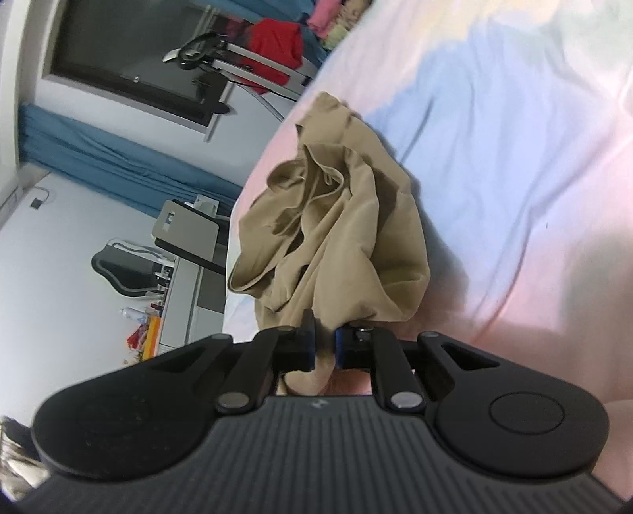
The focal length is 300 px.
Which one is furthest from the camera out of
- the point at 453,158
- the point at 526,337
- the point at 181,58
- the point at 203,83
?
the point at 203,83

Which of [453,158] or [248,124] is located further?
[248,124]

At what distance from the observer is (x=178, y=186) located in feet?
5.89

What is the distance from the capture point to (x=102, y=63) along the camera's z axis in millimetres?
1225

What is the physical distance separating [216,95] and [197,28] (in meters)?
0.47

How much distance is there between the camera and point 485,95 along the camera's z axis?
16.2 centimetres

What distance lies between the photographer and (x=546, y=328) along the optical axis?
0.332ft

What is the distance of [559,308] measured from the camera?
9.8 centimetres

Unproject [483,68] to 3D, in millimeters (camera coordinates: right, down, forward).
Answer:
(130, -145, 166)

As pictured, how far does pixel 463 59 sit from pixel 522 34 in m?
0.06

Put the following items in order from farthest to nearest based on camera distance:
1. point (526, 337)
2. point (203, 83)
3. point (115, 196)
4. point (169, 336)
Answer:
1. point (115, 196)
2. point (203, 83)
3. point (169, 336)
4. point (526, 337)

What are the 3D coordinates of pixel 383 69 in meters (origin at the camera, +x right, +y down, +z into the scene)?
(0.082, -0.230, 0.303)

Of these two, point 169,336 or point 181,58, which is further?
point 169,336

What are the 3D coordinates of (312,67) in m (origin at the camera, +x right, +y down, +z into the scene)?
(-0.023, -0.886, 1.179)

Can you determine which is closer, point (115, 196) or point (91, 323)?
point (91, 323)

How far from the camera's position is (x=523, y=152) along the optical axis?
5.19 inches

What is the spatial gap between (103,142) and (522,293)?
2.17 meters

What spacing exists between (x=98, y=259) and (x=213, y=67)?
1.30m

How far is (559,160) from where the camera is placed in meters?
0.11

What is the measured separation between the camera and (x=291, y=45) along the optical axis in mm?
1021

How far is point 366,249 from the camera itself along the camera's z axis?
147mm

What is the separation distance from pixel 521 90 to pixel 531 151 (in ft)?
0.17

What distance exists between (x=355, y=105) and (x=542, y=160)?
0.28 m
